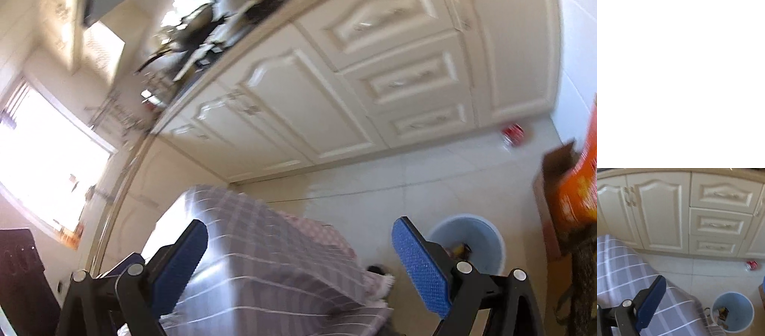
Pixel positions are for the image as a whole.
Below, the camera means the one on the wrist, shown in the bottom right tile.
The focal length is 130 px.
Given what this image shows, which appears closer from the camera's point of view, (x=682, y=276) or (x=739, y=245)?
(x=739, y=245)

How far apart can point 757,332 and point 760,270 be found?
0.590m

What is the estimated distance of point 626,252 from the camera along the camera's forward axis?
1.000ft

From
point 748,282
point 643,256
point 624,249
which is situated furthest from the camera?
point 643,256

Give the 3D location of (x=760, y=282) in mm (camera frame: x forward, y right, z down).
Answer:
(949, 667, 286)

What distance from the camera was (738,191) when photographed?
0.603 m

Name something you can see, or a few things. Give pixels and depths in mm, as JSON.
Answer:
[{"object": "grey checked cloth", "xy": [613, 268], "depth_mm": 269}, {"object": "crushed red can", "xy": [752, 265], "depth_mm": 1026}, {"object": "pale blue trash bin", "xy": [733, 312], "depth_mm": 768}]

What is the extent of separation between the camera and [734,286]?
0.961 metres

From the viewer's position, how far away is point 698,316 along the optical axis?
0.203 metres

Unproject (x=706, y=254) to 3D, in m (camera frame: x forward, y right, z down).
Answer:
(1.072, 0.210, 0.024)

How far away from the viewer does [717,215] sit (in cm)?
75.6

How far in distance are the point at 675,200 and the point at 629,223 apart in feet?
1.424

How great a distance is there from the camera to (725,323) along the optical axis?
748 millimetres

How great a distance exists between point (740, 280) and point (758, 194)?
2.313 ft

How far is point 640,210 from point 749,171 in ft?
2.380

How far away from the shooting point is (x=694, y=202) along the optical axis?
0.717m

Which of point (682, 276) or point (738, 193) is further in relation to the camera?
point (682, 276)

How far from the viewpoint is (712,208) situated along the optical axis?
724 millimetres
